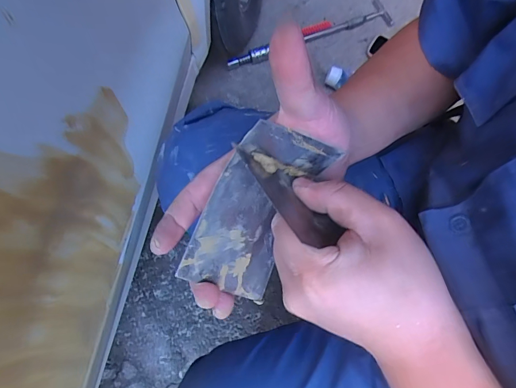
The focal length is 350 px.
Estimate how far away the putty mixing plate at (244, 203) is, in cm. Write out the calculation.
Edge pixels: (301, 133), (217, 286)
Physical size: about 11.9 cm
Size in pixels = sqrt((301 - 217)^2 + (286 - 133)^2) = 175 px
Distance = focal length * physical size / size in pixels = 350 * 11.9 / 175 = 23.8 cm
